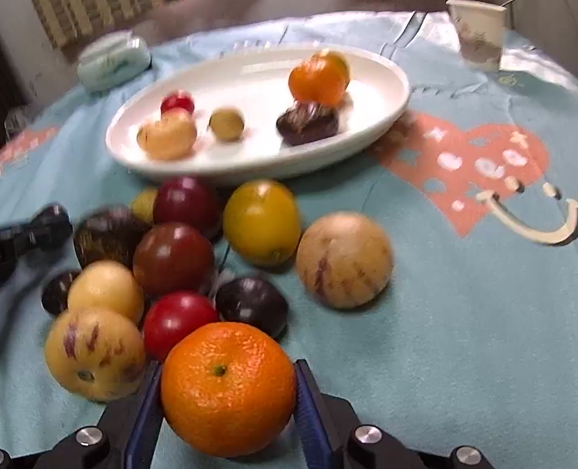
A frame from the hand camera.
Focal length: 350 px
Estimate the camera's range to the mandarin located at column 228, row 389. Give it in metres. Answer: Approx. 0.086 metres.
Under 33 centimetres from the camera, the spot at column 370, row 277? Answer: Yes.
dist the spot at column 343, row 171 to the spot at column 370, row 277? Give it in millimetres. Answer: Approx. 103 millimetres.
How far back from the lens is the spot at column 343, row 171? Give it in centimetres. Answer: Approx. 22.1 centimetres.
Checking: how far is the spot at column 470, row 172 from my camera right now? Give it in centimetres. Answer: Approx. 20.3 centimetres.
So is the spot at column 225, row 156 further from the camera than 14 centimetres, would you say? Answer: Yes.
